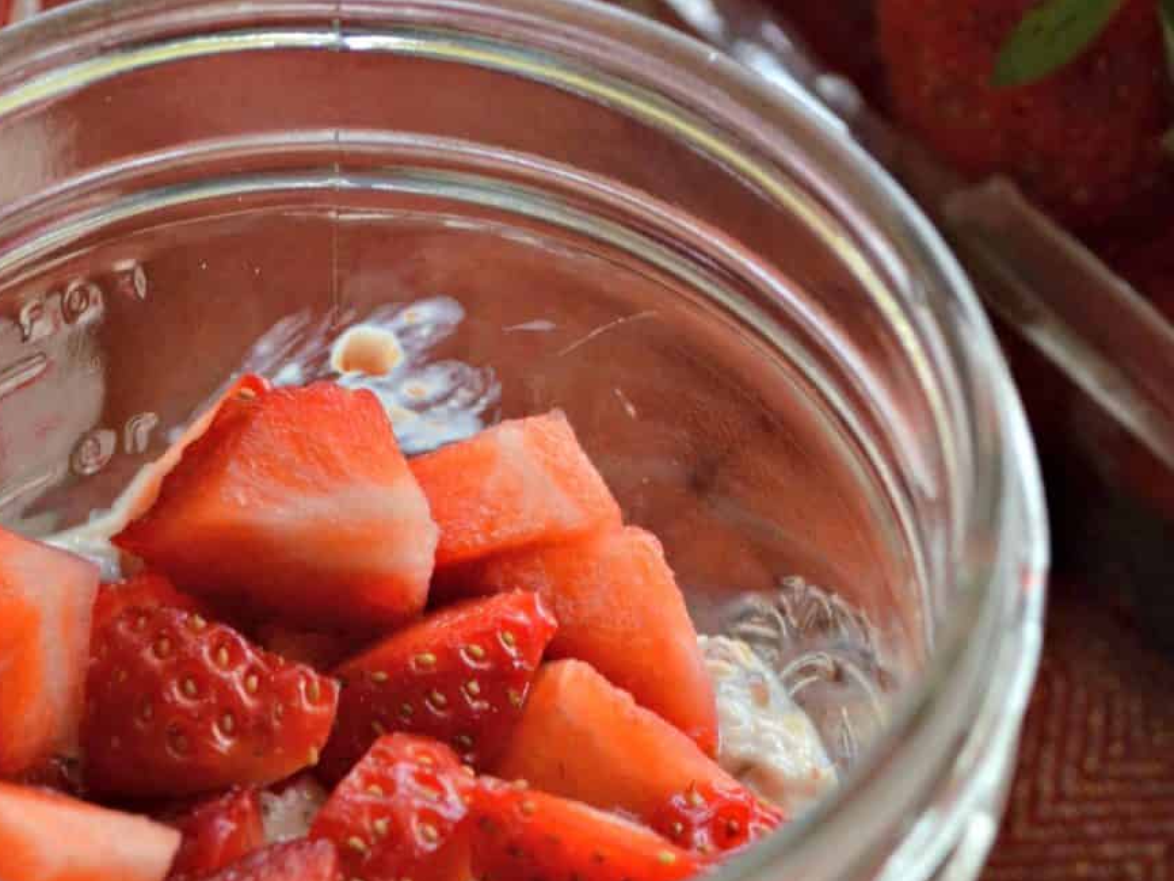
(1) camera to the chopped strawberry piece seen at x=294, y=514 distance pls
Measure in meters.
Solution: Relative to the camera, the chopped strawberry piece seen at x=294, y=514 sits at a depth of 0.315 metres.
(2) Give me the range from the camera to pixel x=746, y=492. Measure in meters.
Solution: From where the picture was taken, pixel x=746, y=492 is about 0.335 metres away.
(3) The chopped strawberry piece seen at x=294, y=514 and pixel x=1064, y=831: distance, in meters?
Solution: The direct distance between the chopped strawberry piece seen at x=294, y=514 and pixel x=1064, y=831 works out to 0.085 metres.
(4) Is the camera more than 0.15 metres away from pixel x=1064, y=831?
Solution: yes
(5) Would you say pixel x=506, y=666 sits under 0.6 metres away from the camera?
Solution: yes
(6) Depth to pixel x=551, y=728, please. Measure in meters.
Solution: Pixel x=551, y=728 sits 0.310 metres from the camera.
